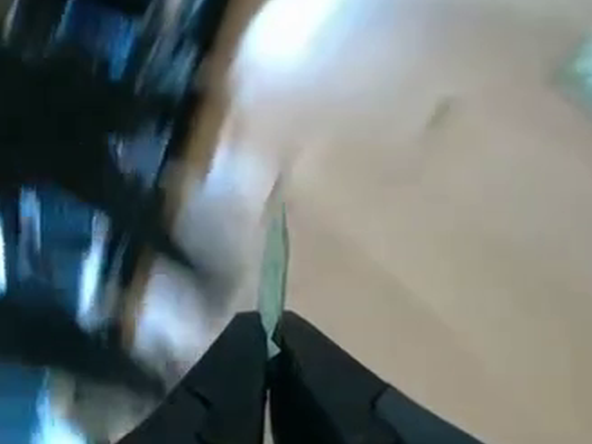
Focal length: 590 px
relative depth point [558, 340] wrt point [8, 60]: 115 millimeters
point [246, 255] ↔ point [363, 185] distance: 136 millimeters
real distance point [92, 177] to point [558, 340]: 195 millimeters
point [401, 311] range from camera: 318 millimeters
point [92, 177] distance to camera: 147 millimeters
